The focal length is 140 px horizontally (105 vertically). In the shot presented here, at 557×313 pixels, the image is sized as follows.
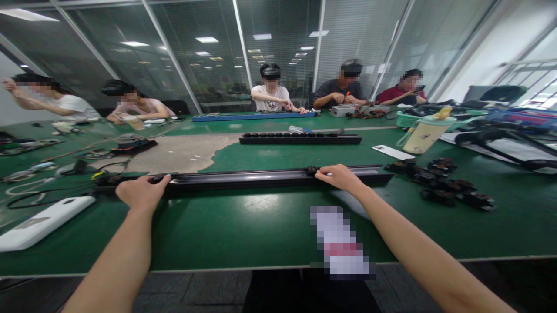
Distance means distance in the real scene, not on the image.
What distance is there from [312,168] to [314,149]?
28.1cm

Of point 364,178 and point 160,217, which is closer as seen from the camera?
point 160,217

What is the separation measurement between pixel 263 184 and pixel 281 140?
386 millimetres

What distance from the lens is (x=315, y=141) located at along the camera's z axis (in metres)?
0.714

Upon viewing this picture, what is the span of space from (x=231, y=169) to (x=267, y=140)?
0.304 m

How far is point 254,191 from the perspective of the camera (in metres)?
0.415

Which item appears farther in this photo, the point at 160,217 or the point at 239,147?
the point at 239,147

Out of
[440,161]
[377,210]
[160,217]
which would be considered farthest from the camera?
[440,161]

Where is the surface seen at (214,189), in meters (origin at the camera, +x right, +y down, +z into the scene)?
(-0.211, 0.119, 0.434)

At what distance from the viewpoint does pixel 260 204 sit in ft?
1.207

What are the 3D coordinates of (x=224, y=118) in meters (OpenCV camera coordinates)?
(-0.502, -0.504, 1.210)

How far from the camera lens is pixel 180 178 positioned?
0.453 m

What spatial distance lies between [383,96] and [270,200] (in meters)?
2.466

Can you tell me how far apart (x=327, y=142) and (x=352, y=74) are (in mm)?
1165

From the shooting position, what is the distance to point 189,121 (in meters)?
1.308

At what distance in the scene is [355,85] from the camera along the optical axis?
136.3 centimetres

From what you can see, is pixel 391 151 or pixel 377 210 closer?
pixel 377 210

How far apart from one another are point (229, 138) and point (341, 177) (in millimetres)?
727

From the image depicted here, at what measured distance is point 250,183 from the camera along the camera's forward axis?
430 mm

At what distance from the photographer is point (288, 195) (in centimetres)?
38.8

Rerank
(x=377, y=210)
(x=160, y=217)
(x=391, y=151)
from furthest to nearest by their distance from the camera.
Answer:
(x=391, y=151)
(x=160, y=217)
(x=377, y=210)

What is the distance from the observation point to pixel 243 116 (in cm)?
119.5

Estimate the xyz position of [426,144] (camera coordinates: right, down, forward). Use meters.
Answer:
(0.564, -0.083, 0.524)
